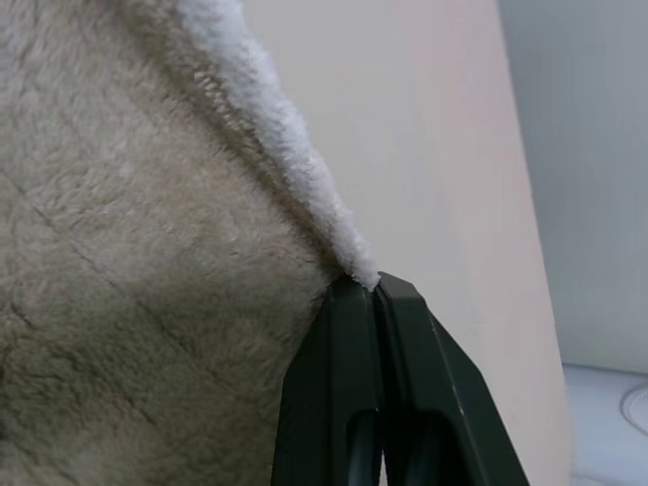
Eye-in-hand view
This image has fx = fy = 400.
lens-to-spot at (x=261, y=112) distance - 72mm
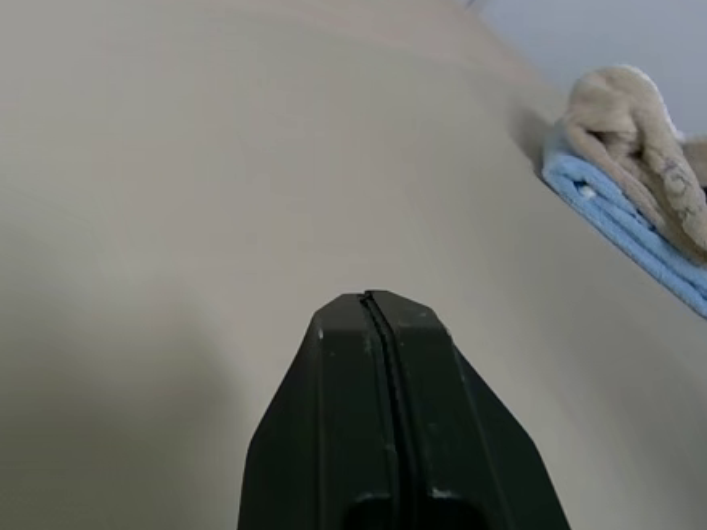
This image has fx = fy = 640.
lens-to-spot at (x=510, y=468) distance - 64mm
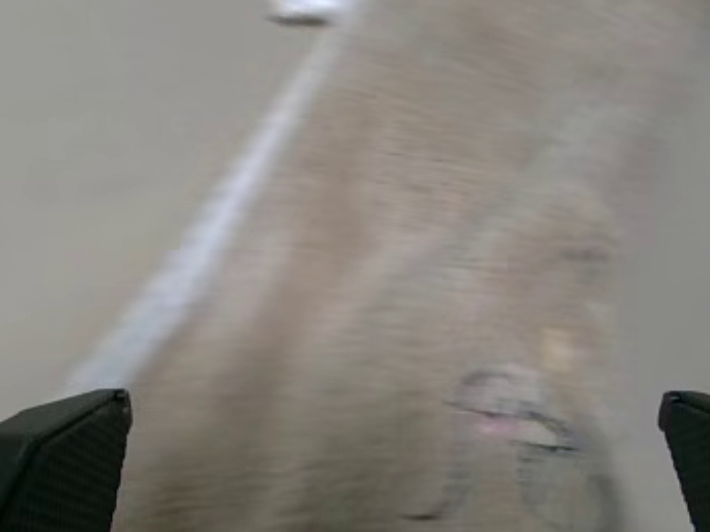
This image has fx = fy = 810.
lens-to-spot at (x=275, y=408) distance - 148mm
